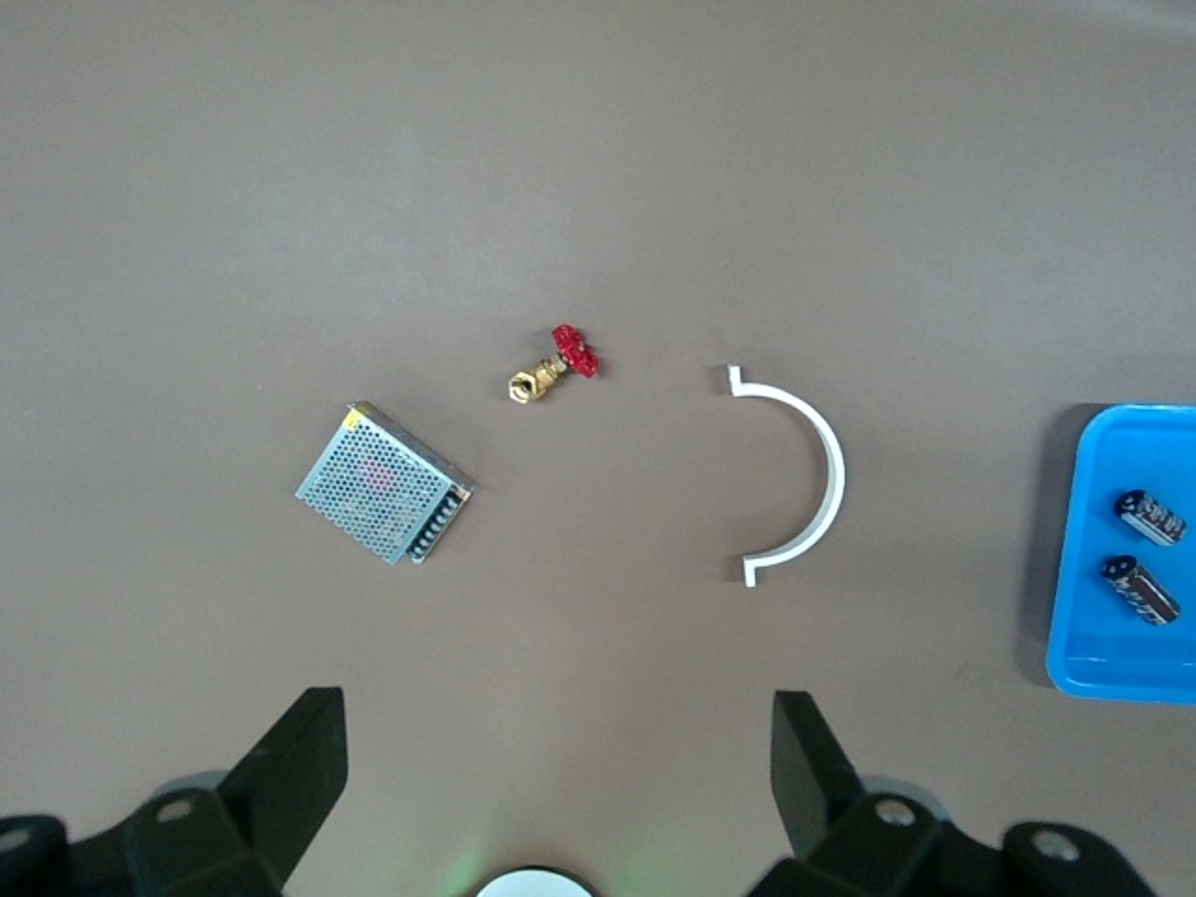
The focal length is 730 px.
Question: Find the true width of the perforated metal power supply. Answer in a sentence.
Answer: That'd be about 13 cm.

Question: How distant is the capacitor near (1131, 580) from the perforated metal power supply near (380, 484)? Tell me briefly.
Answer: 66 cm or so.

